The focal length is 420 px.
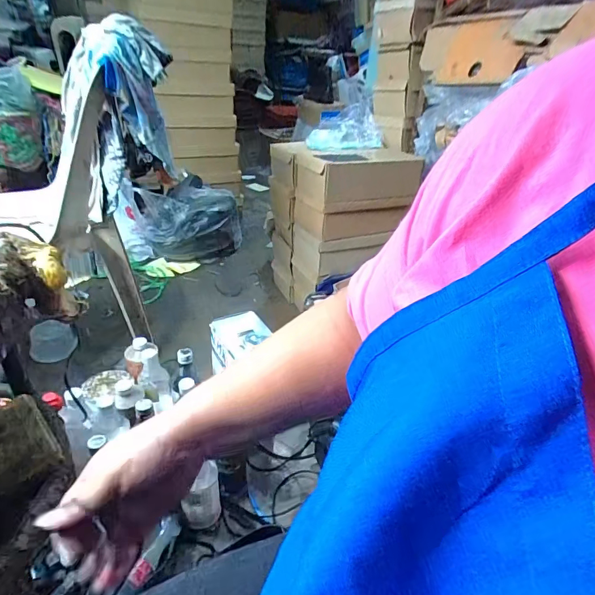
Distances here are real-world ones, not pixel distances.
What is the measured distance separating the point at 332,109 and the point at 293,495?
2.147 metres

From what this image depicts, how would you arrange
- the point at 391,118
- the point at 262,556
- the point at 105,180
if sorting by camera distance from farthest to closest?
1. the point at 391,118
2. the point at 105,180
3. the point at 262,556

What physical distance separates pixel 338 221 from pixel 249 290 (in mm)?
513

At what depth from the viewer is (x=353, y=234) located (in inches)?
46.03

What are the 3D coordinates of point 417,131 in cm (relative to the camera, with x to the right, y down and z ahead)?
(34.8, -48.1, 121.3)

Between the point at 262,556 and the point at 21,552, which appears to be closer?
the point at 262,556

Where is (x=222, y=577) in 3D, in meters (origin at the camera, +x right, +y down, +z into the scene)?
(-0.054, 0.202, 0.302)

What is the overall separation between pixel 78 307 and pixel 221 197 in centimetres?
120.8

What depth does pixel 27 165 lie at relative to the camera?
60.48 inches

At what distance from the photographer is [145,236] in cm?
156.2

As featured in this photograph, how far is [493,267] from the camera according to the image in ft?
0.591

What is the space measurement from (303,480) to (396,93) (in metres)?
1.135

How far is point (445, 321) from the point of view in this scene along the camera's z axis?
0.622ft

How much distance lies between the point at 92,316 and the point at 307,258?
0.667 metres

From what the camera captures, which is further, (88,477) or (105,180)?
(105,180)

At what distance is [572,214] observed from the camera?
16.0 cm

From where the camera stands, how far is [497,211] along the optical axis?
0.196 meters

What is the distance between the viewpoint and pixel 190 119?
1.726 meters

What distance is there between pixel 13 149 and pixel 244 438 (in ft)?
5.242

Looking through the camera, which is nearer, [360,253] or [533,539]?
[533,539]

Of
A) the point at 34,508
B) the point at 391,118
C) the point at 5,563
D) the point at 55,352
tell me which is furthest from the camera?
the point at 391,118

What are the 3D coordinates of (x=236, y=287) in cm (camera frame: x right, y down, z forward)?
(-22.2, -3.6, 152.9)

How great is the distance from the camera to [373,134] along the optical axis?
1.343 meters
